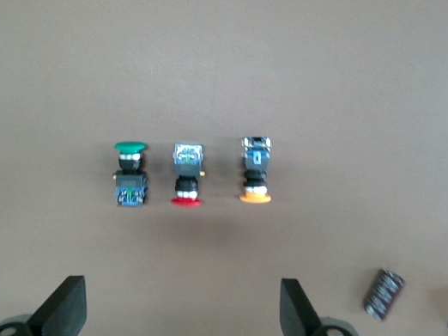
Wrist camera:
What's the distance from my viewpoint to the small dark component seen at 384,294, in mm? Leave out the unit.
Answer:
438
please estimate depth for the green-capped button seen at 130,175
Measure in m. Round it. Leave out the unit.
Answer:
0.41
